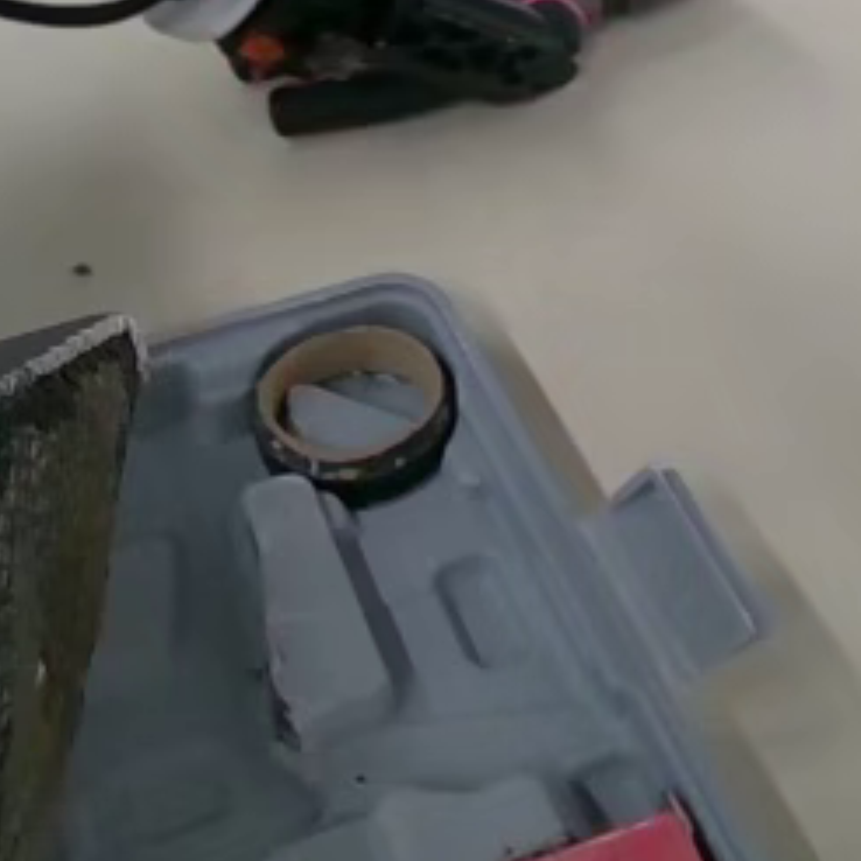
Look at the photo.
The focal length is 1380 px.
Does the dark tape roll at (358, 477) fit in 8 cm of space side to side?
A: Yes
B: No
A
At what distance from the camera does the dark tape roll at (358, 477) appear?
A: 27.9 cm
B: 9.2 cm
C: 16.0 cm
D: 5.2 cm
A
